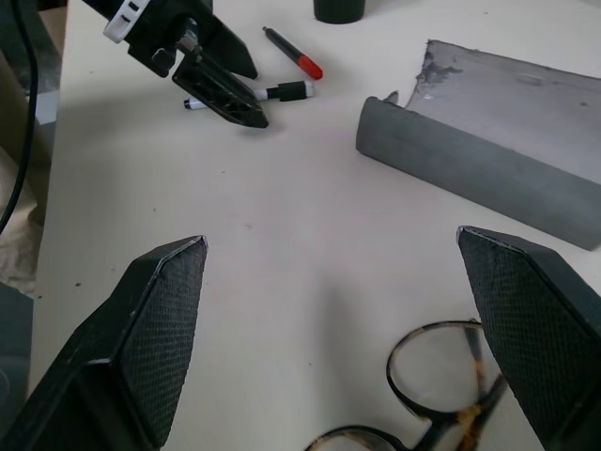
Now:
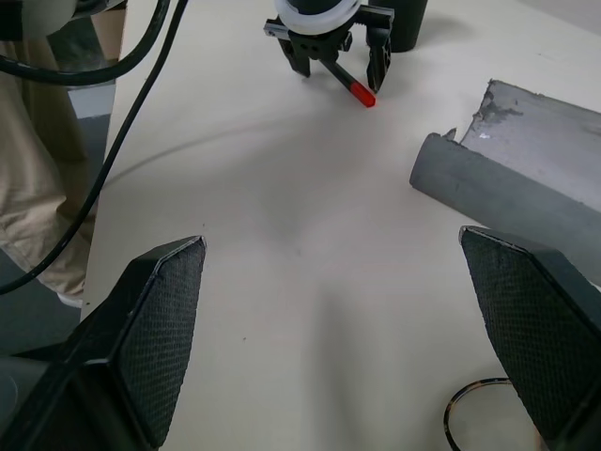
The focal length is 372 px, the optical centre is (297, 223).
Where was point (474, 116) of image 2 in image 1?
[417, 78]
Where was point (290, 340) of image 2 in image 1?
[242, 309]
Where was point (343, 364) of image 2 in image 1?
[293, 325]
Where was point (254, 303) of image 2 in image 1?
[206, 278]
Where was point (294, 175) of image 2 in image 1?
[243, 152]
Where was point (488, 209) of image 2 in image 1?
[430, 166]
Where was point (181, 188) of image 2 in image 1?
[131, 175]
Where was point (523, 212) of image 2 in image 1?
[461, 165]
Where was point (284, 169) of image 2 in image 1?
[233, 147]
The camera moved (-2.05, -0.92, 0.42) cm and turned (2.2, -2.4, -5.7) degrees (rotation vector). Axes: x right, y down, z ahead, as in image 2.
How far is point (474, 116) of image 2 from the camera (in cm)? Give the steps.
Same point in image 1: (417, 78)
Lens distortion: small
Corrected for the turn = (417, 78) rotated by (-2.2, 2.4, 5.7) degrees = (446, 105)
Parallax in x = 446 - 474 = -28 px
Pixels from centre = 446 - 297 = 149 px
Depth = (focal length * move right - pixels from centre * move ahead) / parallax = (372 * (-2.05) - 149 * 0.42) / (-28) = (-762.6 - 62.58) / (-28) = -825.18 / (-28) = 29.5 cm
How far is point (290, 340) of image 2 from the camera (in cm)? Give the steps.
Same point in image 1: (242, 309)
Lens distortion: small
Corrected for the turn = (242, 309) rotated by (-2.2, 2.4, 5.7) degrees = (248, 318)
Parallax in x = 248 - 290 = -42 px
Pixels from centre = 248 - 297 = -49 px
Depth = (focal length * move right - pixels from centre * move ahead) / parallax = (372 * (-2.05) - (-49) * 0.42) / (-42) = (-762.6 - (-20.58)) / (-42) = -742.02 / (-42) = 17.7 cm
